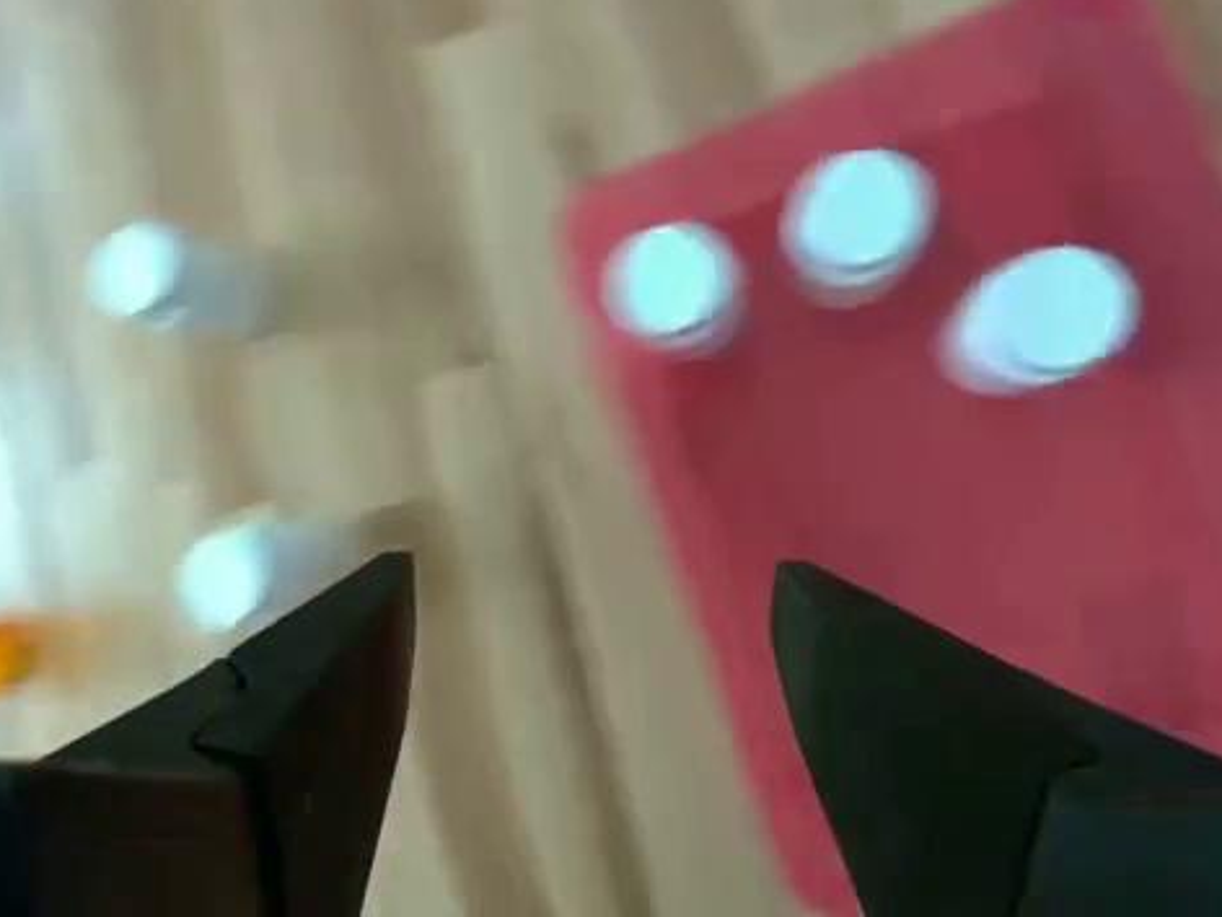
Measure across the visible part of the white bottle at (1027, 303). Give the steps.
Real size ≈ 3.8 cm
Opposite edges: (1006, 264), (1068, 377)
Size in pixels = √((1068 − 1006)² + (377 − 264)²) = 129 px
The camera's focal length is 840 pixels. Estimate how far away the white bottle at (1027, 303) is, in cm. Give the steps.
Depth = focal length × real size ÷ size in pixels = 840 × 3.8 ÷ 129 = 24.7 cm
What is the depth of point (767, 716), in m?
0.317
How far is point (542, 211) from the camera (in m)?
0.356
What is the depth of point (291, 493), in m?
0.389
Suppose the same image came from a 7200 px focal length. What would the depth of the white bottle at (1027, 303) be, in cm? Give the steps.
Depth = focal length × real size ÷ size in pixels = 7200 × 3.8 ÷ 129 = 212.1 cm
